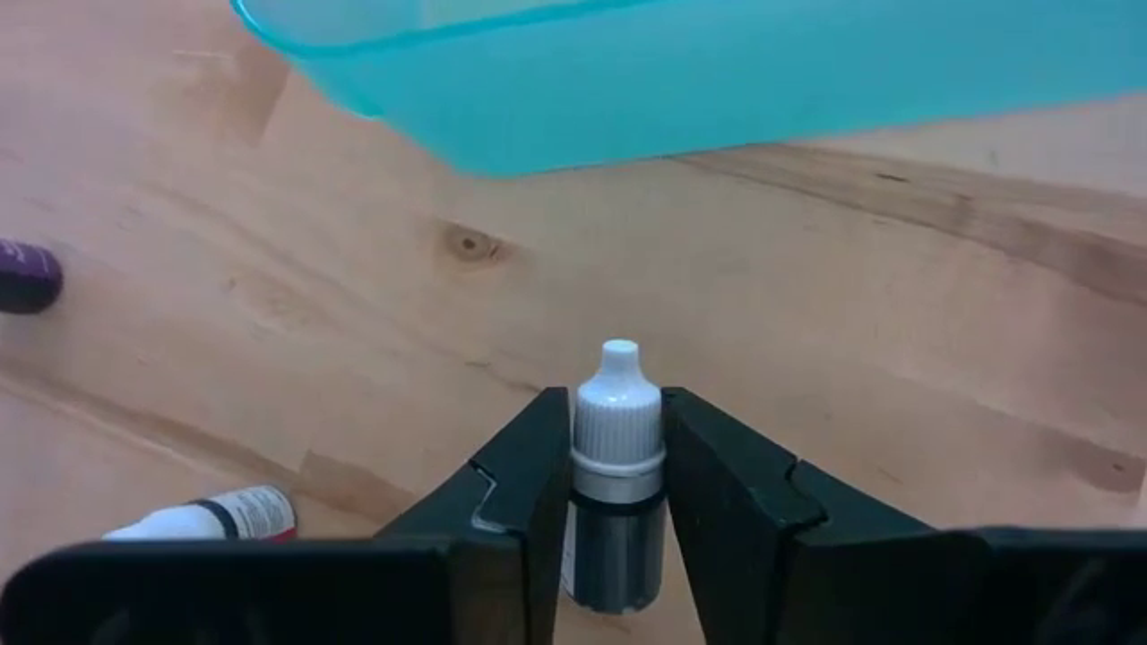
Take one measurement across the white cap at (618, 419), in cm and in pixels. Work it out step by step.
Physical size ≈ 2.7 cm
Opposite edges: (618, 339), (618, 502)
Apparent size = 502 - 339 = 163 px
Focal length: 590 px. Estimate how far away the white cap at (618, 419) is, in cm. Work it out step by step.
Depth = focal length × physical size / apparent size = 590 × 2.7 / 163 = 9.8 cm
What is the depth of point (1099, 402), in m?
0.124
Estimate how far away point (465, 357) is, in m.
0.143
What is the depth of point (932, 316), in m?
0.131
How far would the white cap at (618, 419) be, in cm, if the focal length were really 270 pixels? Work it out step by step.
Depth = focal length × physical size / apparent size = 270 × 2.7 / 163 = 4.5 cm
